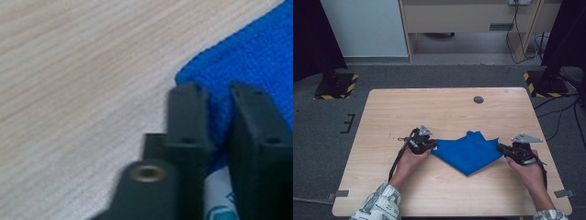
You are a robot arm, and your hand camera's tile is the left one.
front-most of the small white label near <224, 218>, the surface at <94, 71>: The small white label near <224, 218>
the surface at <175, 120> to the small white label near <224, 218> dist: 1.0 inches
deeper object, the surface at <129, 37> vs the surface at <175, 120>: The surface at <129, 37>
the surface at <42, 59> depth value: 5.0 inches
